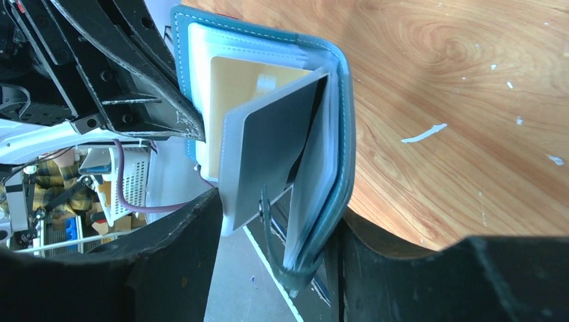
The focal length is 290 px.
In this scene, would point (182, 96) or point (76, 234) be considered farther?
point (76, 234)

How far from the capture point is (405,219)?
0.217 metres

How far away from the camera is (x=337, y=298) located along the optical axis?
94 millimetres

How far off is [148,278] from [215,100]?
0.095 meters

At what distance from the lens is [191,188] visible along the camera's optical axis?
574 mm

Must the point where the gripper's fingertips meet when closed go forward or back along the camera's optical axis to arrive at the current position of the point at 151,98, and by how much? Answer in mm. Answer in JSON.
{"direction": "forward", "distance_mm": 25}

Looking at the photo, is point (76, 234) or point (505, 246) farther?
point (76, 234)

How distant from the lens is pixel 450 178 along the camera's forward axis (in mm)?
190

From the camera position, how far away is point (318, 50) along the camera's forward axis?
0.115 metres

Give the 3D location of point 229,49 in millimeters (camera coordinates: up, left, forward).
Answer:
(48, 23, 125)

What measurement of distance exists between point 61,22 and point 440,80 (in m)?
0.235

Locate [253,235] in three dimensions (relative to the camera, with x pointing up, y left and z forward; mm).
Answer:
(-103, 38, 389)

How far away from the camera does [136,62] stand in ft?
0.536

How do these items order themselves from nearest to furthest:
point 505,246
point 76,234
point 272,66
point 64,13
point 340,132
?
point 505,246 < point 340,132 < point 272,66 < point 64,13 < point 76,234

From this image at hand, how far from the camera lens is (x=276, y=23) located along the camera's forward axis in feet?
1.077

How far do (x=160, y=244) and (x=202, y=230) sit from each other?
0.030 m

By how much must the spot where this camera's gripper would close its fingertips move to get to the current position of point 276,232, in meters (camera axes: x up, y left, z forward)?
(-0.069, 0.001, 0.194)

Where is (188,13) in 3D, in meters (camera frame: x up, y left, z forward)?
(0.063, 0.040, 0.123)

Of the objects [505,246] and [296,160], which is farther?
[296,160]

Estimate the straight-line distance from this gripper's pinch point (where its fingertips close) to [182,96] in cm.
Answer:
7.3

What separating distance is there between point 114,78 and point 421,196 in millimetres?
225

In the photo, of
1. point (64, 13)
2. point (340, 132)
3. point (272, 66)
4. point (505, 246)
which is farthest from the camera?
point (64, 13)

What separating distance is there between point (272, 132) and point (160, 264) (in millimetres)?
63

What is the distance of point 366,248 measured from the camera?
0.073 meters

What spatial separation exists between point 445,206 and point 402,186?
3.2cm

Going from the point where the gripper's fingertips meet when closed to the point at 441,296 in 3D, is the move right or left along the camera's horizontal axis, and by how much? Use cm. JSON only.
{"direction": "right", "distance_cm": 2.9}

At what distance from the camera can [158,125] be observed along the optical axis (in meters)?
0.190
